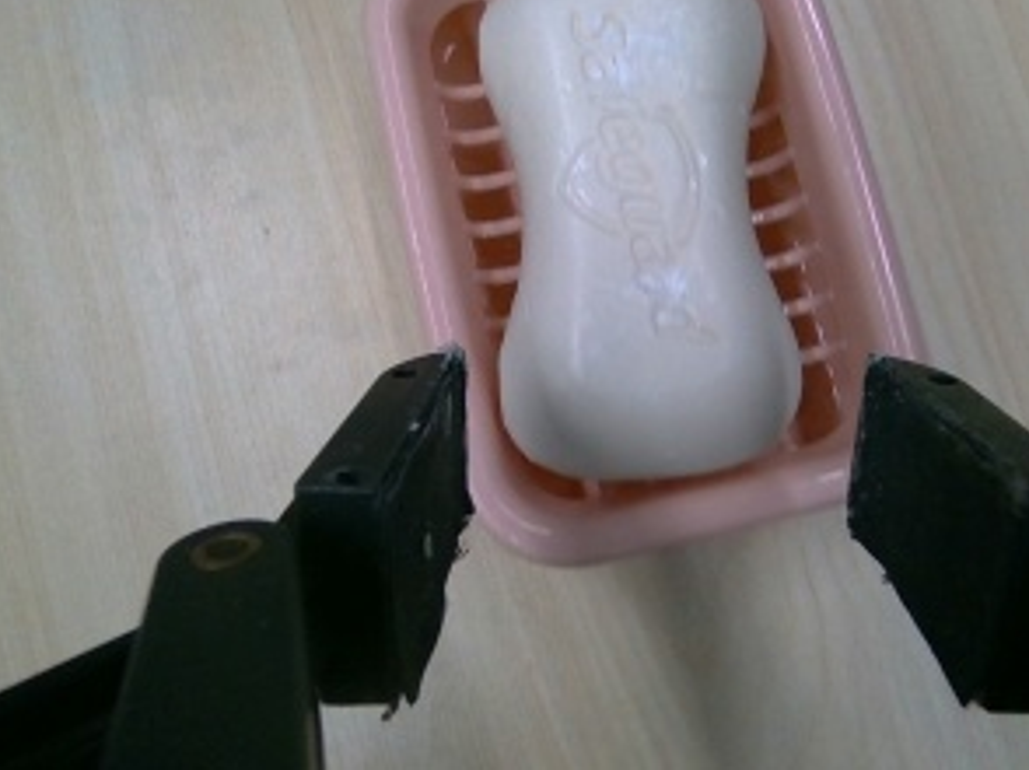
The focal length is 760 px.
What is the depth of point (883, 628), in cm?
16.1
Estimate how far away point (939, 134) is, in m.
0.171
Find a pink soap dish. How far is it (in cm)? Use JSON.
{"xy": [568, 519], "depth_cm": 13.2}
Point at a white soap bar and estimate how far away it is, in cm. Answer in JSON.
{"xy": [652, 351], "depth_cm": 11.9}
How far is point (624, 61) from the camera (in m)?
0.124
